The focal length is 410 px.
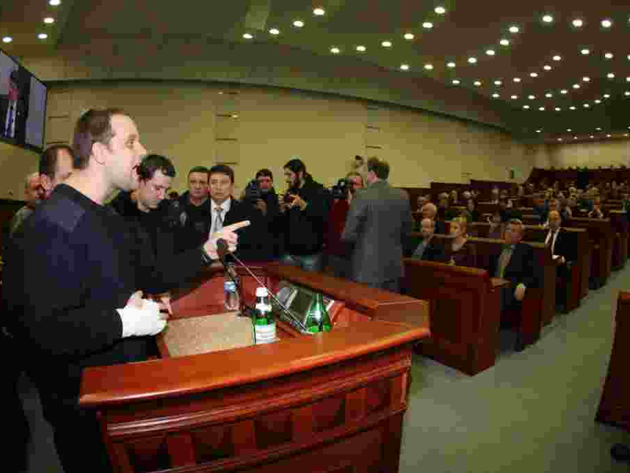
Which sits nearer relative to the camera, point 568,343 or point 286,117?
point 568,343

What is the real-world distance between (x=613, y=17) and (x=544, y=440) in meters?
8.21

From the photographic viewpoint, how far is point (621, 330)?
8.43ft

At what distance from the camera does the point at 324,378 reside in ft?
2.81

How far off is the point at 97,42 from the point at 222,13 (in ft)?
8.14

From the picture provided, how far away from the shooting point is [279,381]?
802 millimetres

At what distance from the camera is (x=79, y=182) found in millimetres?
1138

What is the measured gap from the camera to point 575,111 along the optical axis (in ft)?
52.5

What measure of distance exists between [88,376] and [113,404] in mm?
118

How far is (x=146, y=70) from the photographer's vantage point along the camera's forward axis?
25.4ft

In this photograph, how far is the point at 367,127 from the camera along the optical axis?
36.1 feet

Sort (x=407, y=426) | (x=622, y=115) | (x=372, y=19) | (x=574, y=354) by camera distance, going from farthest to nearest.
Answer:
(x=622, y=115) → (x=372, y=19) → (x=574, y=354) → (x=407, y=426)

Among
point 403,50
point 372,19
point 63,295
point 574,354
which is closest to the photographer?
point 63,295

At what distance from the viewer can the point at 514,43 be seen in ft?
28.7

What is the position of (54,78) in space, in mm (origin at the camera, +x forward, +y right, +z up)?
(7190, -4630, 2800)

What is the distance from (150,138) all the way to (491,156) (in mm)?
12490

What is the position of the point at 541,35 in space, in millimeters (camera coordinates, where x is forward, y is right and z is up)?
(8308, 4458, 3950)

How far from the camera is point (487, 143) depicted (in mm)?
15527

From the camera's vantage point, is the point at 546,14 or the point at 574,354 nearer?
the point at 574,354

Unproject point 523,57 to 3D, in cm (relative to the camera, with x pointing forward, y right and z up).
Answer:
(966, 478, 409)

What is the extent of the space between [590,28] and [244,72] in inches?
264

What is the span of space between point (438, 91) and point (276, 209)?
9967mm

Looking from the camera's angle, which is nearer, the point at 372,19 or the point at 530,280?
the point at 530,280
